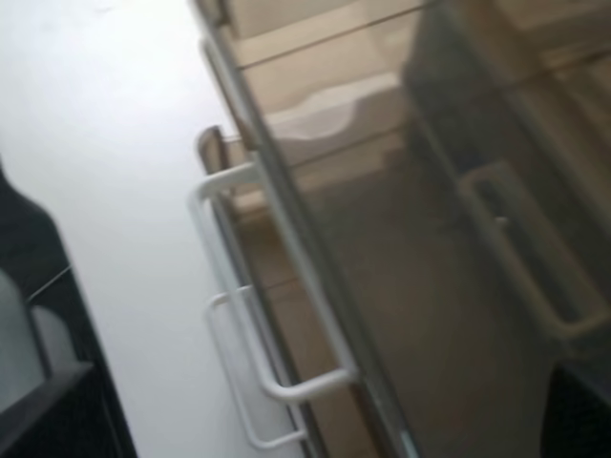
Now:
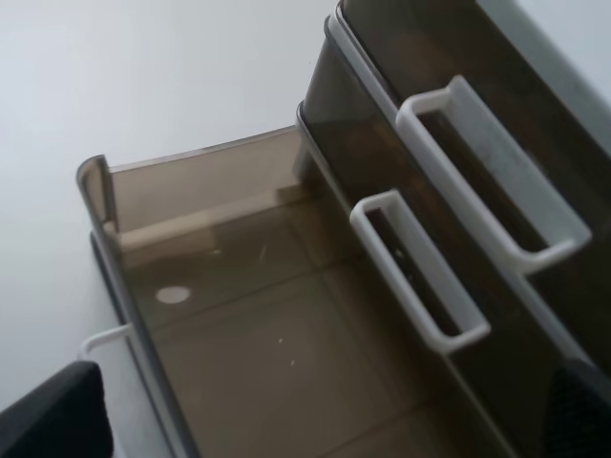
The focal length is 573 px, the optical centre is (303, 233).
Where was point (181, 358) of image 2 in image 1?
[293, 316]
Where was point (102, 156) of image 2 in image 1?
[217, 128]
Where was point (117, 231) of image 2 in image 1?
[235, 196]
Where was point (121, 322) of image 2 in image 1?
[239, 281]
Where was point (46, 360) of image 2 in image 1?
[176, 313]
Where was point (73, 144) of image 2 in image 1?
[194, 113]
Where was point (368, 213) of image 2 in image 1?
[478, 184]
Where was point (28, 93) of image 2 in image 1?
[152, 64]
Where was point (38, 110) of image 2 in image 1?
[162, 80]
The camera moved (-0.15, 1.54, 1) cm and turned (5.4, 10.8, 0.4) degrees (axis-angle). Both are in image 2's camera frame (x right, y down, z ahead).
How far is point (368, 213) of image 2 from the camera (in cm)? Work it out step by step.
Same point in image 1: (478, 184)
Lens distortion: small
With the camera's turn undone = (478, 184) rotated by (-5.4, -10.8, -0.4) degrees = (364, 238)
Shift in y = 238 - 213 = 25 px
Pixels from centre = 238 - 233 = 5 px
Depth = (focal length * move down - pixels from centre * move ahead) / shift = (573 * 1.54 - 5 * 1) / 25 = (882.42 - 5) / 25 = 877.42 / 25 = 35.1 cm
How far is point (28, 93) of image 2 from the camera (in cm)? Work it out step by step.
Same point in image 1: (152, 64)
Lens distortion: small
With the camera's turn undone = (152, 64) rotated by (-5.4, -10.8, -0.4) degrees = (33, 113)
Shift in y = 113 - 93 = 20 px
Pixels from centre = 113 - 233 = -120 px
Depth = (focal length * move down - pixels from centre * move ahead) / shift = (573 * 1.54 - (-120) * 1) / 20 = (882.42 - (-120)) / 20 = 1002.42 / 20 = 50.1 cm
